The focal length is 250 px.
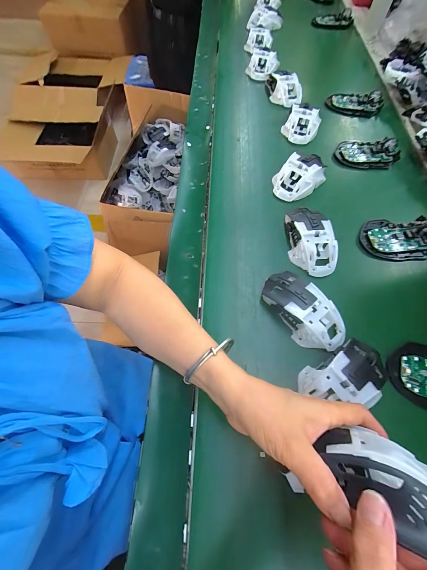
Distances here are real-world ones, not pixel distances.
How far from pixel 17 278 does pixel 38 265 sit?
17 millimetres

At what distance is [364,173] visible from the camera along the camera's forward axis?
467 mm

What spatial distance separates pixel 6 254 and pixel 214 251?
0.27m

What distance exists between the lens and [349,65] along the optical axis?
31.53 inches

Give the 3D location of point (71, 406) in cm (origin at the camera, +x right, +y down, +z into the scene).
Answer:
(-12.8, 10.9, 22.9)

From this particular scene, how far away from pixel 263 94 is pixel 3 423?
71.7 cm

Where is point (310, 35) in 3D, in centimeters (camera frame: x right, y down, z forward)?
(27.9, -72.1, 73.4)

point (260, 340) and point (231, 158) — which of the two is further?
point (231, 158)

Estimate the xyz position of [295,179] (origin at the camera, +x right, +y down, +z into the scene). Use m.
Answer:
(0.136, -0.175, 0.419)

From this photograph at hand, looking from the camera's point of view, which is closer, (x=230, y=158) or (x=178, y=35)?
(x=230, y=158)

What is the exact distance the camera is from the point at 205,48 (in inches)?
25.97

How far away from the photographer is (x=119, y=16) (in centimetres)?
140.9

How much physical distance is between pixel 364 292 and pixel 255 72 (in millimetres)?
551

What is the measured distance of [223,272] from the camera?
1.222ft

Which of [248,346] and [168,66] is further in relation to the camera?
[168,66]

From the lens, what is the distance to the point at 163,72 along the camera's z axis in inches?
47.27

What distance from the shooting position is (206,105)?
1.824ft

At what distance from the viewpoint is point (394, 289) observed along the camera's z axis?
0.48 metres

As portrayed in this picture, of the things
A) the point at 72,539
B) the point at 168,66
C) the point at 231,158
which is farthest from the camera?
the point at 168,66

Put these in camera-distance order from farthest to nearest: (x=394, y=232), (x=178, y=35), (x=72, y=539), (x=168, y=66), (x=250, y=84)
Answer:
(x=168, y=66), (x=178, y=35), (x=250, y=84), (x=394, y=232), (x=72, y=539)

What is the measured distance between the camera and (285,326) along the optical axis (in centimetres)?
32.9

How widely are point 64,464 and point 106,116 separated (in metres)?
1.68

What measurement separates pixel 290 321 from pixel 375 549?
211 millimetres
